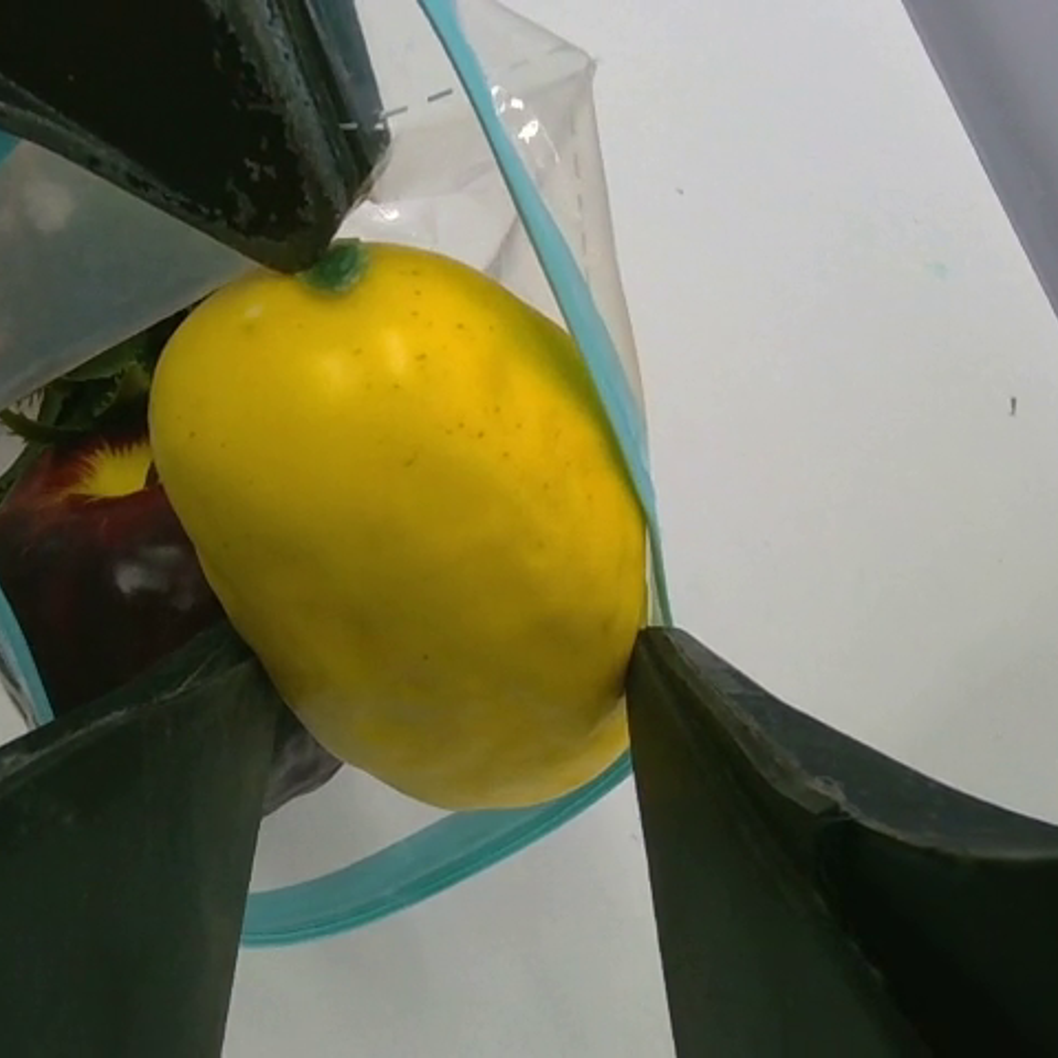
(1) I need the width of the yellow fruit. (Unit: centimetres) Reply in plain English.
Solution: 5.4 centimeters or so.
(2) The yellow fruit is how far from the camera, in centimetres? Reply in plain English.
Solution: It's roughly 10.5 centimeters from the lens.
